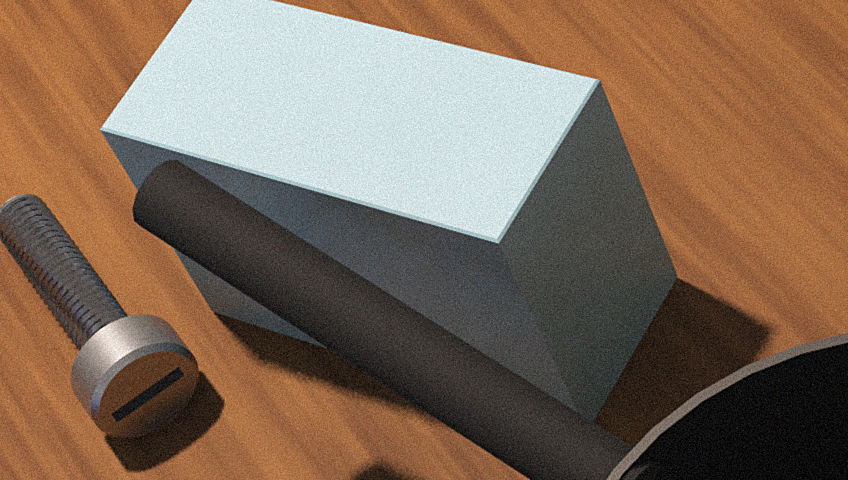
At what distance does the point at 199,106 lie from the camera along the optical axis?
2.771 feet

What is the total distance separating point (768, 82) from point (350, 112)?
16.1 cm

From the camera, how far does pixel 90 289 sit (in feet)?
2.991

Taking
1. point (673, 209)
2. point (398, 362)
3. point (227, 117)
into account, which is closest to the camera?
point (398, 362)

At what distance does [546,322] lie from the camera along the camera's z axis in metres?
0.810

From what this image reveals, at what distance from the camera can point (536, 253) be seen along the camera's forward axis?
79.6cm

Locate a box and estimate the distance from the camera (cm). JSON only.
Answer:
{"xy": [415, 180], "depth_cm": 79.9}

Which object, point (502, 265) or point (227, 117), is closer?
point (502, 265)

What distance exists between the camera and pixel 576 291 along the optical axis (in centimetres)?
82.1

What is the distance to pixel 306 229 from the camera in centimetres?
83.4

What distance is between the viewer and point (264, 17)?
860 mm

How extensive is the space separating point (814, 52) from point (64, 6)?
291 millimetres

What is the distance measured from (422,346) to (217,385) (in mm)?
170

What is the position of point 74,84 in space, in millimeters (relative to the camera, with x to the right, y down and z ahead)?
(-127, -56, 1012)

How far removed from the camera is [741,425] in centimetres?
73.8

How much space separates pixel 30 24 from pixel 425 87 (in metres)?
0.266

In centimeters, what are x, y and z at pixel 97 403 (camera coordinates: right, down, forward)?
(-10.3, 5.1, 87.8)

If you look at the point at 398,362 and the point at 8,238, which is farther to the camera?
the point at 8,238
